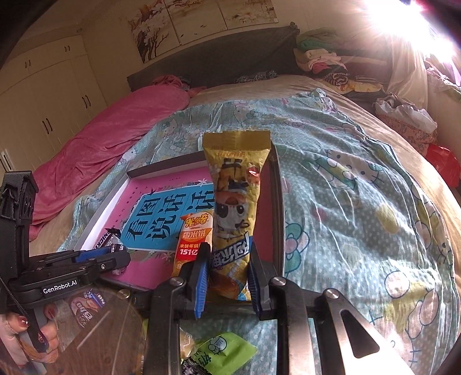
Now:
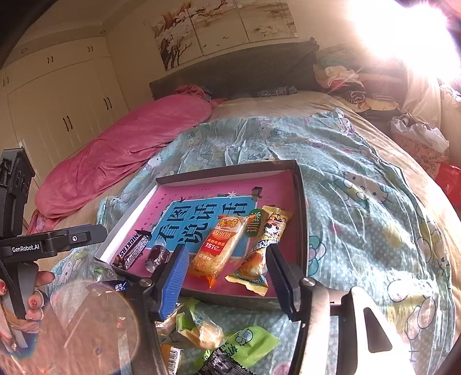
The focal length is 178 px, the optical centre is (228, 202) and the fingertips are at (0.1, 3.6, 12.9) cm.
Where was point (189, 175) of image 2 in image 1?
[159, 165]
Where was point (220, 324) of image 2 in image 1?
[190, 330]
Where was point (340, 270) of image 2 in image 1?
[327, 263]
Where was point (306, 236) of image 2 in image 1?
[283, 225]
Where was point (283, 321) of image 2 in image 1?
[261, 327]
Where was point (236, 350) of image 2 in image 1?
[209, 359]
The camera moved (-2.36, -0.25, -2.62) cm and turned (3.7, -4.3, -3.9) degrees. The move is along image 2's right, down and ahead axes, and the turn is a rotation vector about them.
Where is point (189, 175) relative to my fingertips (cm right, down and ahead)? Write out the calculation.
Same point in image 1: (159, 165)
Lens distortion: too large to triangulate
Depth by eye ≈ 35.3 cm
Right of the camera ≈ -8.1 cm
Down from the camera ≈ -5.4 cm
From the fingertips = (right, down, depth) - fingertips = (-8.1, -5.4, 35.3) - (0.1, 3.6, 12.9) = (-8.2, -9.0, 22.4) cm
Between the fingers? no
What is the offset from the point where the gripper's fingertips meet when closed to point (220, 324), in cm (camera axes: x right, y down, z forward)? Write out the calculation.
Same point in image 1: (190, 330)
Lens distortion: too large to triangulate
Depth by eye ≈ 14.5 cm
Right of the camera ≈ -0.8 cm
Down from the camera ≈ 12.1 cm
From the fingertips = (right, down, depth) - fingertips = (-0.8, 12.1, 14.5) - (0.1, 3.6, 12.9) = (-0.9, 8.5, 1.6) cm
Between the fingers? no
